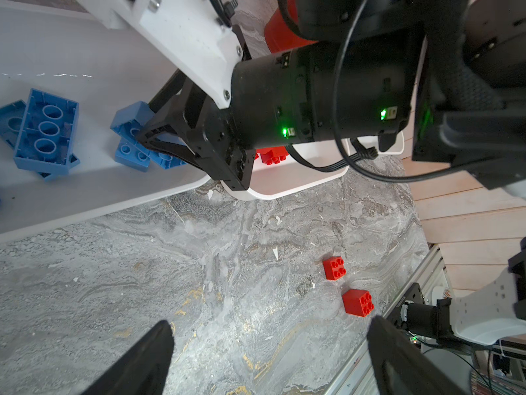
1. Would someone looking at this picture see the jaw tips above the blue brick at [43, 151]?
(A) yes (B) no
B
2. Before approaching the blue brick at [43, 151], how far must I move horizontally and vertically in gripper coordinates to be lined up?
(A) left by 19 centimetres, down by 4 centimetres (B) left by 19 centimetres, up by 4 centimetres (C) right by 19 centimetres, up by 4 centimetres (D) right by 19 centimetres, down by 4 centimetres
B
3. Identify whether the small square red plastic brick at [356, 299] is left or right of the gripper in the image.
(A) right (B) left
A
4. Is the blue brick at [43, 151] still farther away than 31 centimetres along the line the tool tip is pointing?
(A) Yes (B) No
B
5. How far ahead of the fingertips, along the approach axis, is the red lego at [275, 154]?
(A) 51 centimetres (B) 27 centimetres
B
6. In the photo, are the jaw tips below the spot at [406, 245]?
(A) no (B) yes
B
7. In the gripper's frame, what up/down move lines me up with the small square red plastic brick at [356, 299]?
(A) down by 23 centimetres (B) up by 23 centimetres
A
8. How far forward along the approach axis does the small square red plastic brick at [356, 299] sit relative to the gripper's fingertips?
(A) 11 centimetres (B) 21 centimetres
B
